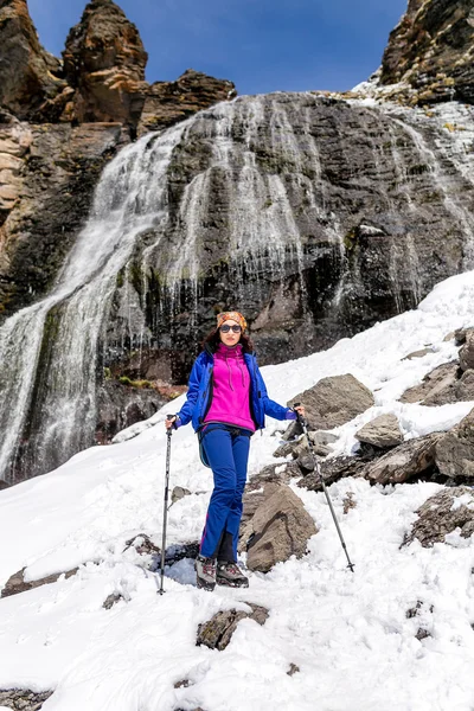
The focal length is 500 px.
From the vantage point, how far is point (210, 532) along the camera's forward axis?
4680 mm

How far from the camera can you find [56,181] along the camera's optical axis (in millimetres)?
32031

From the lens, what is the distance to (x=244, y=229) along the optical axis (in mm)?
22125

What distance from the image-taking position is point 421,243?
19.9 meters

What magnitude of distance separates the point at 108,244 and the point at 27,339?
7439 millimetres

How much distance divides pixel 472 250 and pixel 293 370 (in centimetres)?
1017

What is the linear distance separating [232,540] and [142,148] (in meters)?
30.5

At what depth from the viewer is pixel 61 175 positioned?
32.4m

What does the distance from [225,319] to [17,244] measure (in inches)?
1081

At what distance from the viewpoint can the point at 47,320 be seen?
19.7 meters

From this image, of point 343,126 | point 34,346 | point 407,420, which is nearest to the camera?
point 407,420

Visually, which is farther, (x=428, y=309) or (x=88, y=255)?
(x=88, y=255)

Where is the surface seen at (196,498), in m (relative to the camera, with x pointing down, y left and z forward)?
(2.01, 0.58, 7.02)

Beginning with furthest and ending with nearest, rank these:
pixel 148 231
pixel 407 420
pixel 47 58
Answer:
pixel 47 58, pixel 148 231, pixel 407 420

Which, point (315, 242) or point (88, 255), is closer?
point (315, 242)

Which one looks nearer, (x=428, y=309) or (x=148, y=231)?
(x=428, y=309)

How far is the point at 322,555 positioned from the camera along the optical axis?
4.77 meters

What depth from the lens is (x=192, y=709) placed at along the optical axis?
9.22 ft

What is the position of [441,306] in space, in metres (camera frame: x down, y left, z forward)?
(-1.15, -4.77, 11.63)

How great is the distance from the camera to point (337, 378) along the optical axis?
27.4ft

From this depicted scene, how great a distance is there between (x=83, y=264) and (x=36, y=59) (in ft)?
78.2

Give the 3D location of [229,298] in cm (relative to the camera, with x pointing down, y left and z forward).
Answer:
(-231, 31, 2005)

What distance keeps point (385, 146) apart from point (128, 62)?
902 inches
